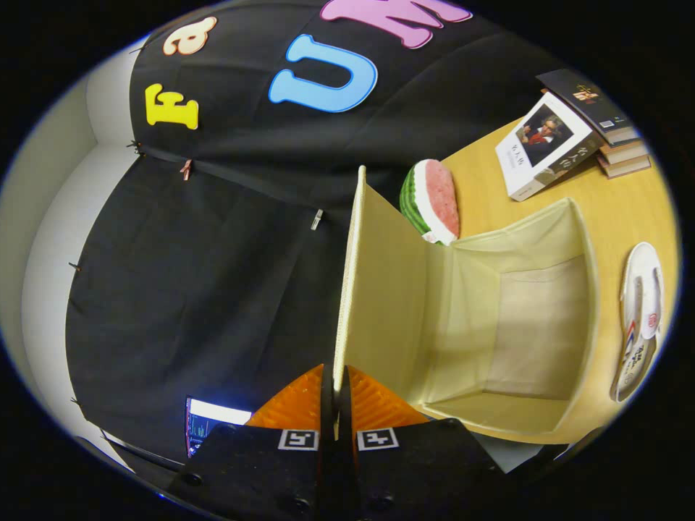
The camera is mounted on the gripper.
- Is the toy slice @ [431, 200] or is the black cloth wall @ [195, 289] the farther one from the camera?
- the black cloth wall
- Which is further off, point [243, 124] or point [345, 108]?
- point [243, 124]
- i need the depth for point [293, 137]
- approx. 77.4 centimetres
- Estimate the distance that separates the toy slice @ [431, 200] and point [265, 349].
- approx. 87.7 centimetres
